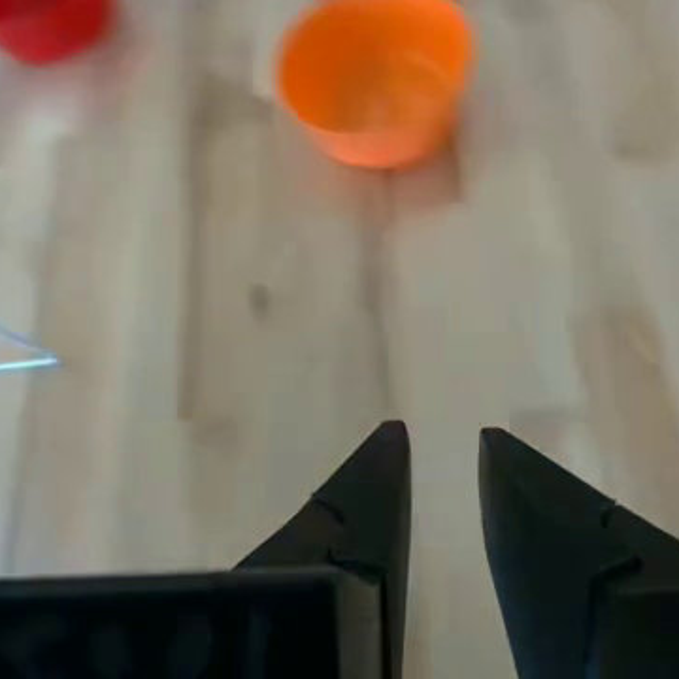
To center the gripper on the orange mini bowl at x=378, y=53, go left or right?
Answer: left
how far is the orange mini bowl at x=378, y=53 in front of gripper along the direction its pointing
Answer: That'd be 34.6 cm.
In the picture from the camera on the wrist, what's the up/down difference between the orange mini bowl at x=378, y=53 and the gripper's direction line?
Answer: It's 9.9 cm up.
